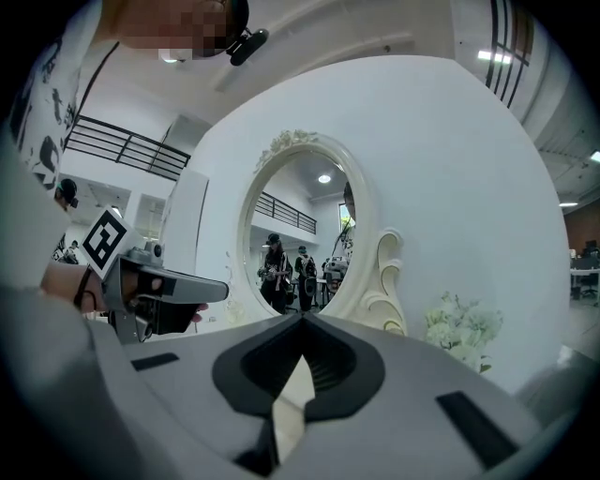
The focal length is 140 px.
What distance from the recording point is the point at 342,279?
318 mm

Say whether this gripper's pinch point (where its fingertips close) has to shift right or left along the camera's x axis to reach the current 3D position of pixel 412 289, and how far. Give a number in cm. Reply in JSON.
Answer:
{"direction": "right", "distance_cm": 22.6}

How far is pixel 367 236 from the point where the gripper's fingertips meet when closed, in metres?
0.227

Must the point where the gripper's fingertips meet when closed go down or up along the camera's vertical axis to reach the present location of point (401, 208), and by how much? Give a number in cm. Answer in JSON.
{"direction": "up", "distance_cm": 12.5}

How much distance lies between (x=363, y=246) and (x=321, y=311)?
0.174 m

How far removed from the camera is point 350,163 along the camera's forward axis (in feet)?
1.032

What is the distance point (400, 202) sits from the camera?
0.887ft

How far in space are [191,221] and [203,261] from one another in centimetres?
40.1

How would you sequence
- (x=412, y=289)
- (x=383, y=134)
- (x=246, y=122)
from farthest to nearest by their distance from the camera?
(x=246, y=122)
(x=383, y=134)
(x=412, y=289)

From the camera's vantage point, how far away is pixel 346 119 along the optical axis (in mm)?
368

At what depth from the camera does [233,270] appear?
1.737 ft

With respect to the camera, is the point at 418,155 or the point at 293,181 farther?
the point at 293,181

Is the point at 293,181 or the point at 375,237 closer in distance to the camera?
the point at 375,237

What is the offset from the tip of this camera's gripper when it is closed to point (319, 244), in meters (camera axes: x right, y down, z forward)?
(0.054, -0.046, 0.282)

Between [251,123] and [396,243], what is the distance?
1127 mm

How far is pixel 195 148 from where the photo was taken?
2.672 metres

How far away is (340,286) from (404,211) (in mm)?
215

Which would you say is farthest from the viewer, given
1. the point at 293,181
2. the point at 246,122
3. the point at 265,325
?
the point at 246,122

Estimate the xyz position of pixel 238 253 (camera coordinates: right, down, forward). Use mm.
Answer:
(-253, 47, 538)

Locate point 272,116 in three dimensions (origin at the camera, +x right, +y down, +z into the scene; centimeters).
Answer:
(-16.6, -70.2, 63.6)

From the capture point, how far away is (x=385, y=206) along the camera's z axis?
284 millimetres

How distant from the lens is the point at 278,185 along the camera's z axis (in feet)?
1.732

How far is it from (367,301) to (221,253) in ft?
2.308

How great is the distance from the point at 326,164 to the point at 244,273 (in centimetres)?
48.2

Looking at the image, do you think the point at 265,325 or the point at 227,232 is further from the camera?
the point at 227,232

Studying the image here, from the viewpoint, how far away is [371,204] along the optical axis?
0.912ft

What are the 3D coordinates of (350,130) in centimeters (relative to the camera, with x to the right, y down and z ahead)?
(14.6, -33.8, 35.6)
